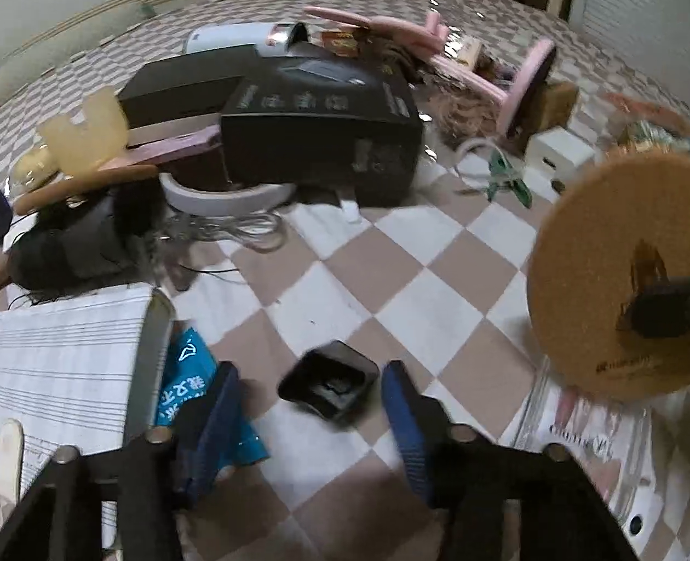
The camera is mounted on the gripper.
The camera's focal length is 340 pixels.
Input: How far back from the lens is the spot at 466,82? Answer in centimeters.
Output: It's about 23.4 centimeters away.
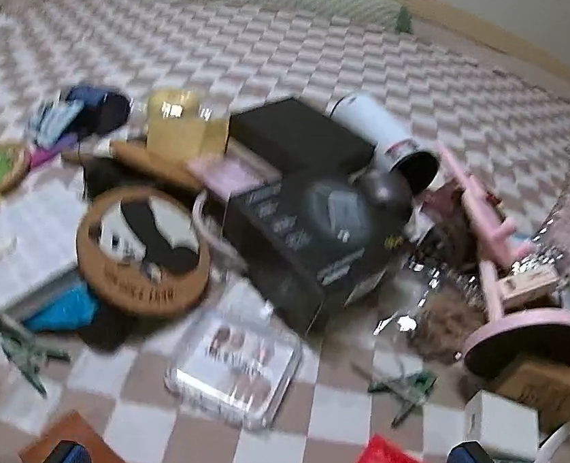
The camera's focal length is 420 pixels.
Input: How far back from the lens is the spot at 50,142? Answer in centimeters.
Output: It's about 39.8 centimeters away.
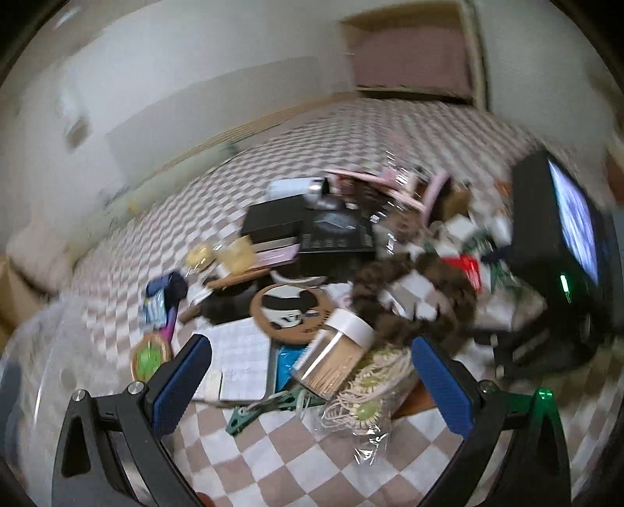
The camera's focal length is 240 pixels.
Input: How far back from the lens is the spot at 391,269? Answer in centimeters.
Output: It's about 29.2 centimeters away.
